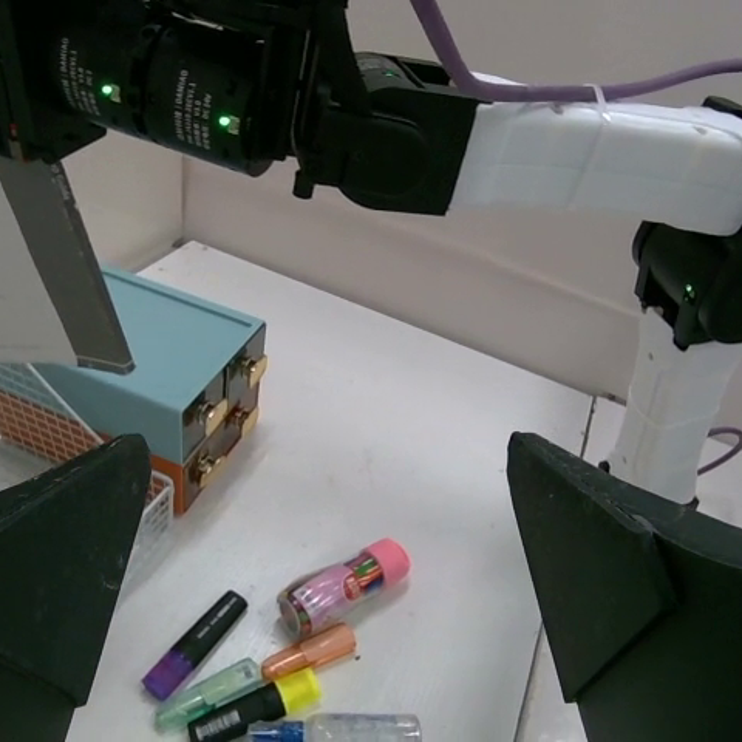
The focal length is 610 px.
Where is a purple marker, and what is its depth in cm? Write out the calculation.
Location: (204, 637)
Edges: (152, 693), (240, 595)
Span in pixels = √((240 − 152)² + (693 − 595)²) = 132 px
Real span ≈ 10.4 cm
Distance = focal length × real span ÷ span in pixels = 610 × 10.4 ÷ 132 = 48.1 cm
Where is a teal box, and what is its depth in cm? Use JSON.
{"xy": [197, 348], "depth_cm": 59.3}
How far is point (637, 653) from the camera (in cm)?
8.5
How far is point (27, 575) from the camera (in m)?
0.096
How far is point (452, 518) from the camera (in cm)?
66.6
